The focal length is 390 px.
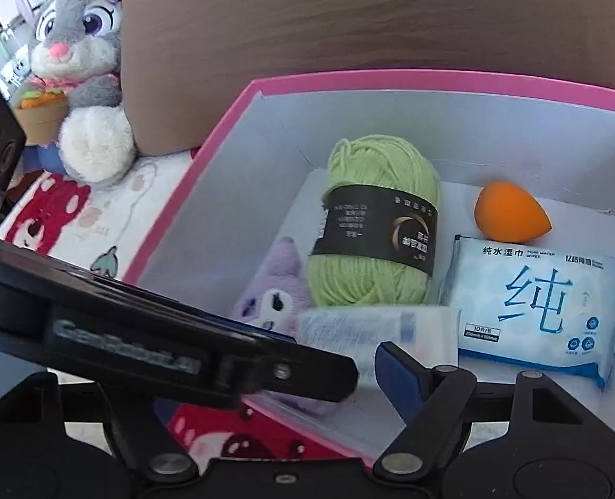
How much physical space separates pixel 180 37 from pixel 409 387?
15.90 inches

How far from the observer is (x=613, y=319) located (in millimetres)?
173

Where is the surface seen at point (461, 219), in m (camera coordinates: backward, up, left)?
(-0.271, 0.023, -0.112)

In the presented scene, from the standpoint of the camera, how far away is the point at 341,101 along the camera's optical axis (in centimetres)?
26.6

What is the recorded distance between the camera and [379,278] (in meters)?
0.21

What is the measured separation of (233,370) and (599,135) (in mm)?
228

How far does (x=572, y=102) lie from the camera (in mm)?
169

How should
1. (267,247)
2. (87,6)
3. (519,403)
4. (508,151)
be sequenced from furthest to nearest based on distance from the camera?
1. (87,6)
2. (267,247)
3. (508,151)
4. (519,403)

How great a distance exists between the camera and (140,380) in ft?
0.26

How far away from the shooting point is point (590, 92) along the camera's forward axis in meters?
0.16

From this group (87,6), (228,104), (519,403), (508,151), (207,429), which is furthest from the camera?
(87,6)

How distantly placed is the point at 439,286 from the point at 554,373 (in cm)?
9.7

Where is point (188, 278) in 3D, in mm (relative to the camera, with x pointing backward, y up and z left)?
(-274, -21, 86)

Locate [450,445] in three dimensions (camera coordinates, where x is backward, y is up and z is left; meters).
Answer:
(-0.066, -0.038, -0.028)

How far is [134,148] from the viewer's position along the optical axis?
521mm

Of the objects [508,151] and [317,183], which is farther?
[317,183]

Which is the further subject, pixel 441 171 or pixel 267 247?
pixel 267 247

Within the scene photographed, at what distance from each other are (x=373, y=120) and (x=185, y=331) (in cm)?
22.9

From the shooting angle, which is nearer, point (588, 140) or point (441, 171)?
point (588, 140)

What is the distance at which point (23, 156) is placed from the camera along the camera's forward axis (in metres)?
0.50

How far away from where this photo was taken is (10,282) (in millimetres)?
65

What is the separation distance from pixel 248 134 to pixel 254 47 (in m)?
0.09

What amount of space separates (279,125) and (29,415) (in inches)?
11.61
